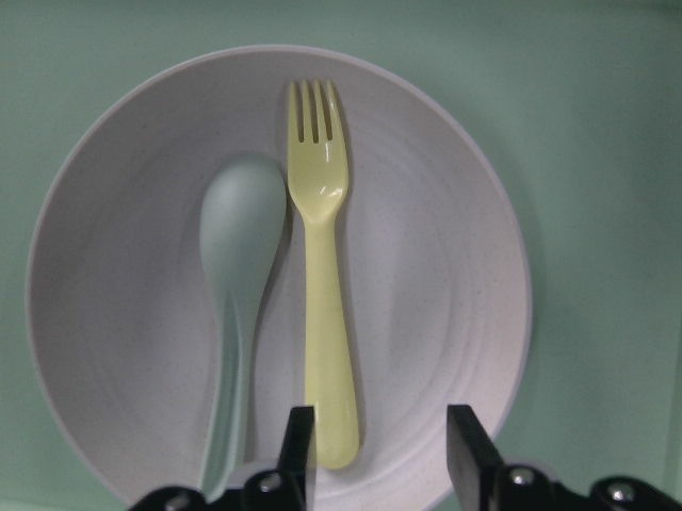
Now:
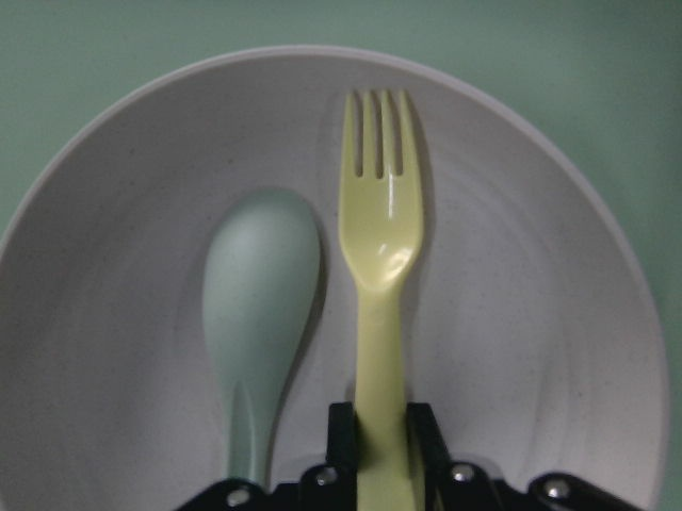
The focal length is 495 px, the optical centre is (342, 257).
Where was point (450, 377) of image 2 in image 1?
[386, 288]
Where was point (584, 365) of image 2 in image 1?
[479, 270]
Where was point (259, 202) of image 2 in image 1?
[239, 163]
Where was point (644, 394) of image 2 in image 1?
[517, 282]
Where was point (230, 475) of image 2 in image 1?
[224, 373]
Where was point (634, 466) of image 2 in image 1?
[514, 335]
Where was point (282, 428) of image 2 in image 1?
[263, 336]
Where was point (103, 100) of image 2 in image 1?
[116, 92]
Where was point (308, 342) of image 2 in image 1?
[280, 268]
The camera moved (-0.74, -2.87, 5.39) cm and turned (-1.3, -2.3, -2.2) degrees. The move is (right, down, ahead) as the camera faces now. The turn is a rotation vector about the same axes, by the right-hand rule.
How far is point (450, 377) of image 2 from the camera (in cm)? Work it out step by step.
In image 1: (386, 288)
Lens distortion: small
Without the rotation = (386, 288) rotated by (1.3, 2.3, 2.2) degrees = (405, 279)
Parallax in y = 279 - 377 = -98 px
Pixels from centre = 279 - 257 = 22 px
Depth = (focal length * move down - pixels from centre * move ahead) / parallax = (495 * (-2.87) - 22 * 5.39) / (-98) = (-1420.65 - 118.58) / (-98) = -1539.23 / (-98) = 15.7 cm
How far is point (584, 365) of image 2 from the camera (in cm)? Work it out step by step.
In image 1: (479, 270)
Lens distortion: small
Without the rotation = (479, 270) rotated by (1.3, 2.3, 2.2) degrees = (500, 265)
Parallax in y = 265 - 365 = -100 px
Pixels from centre = 265 - 257 = 8 px
Depth = (focal length * move down - pixels from centre * move ahead) / parallax = (495 * (-2.87) - 8 * 5.39) / (-100) = (-1420.65 - 43.12) / (-100) = -1463.77 / (-100) = 14.6 cm
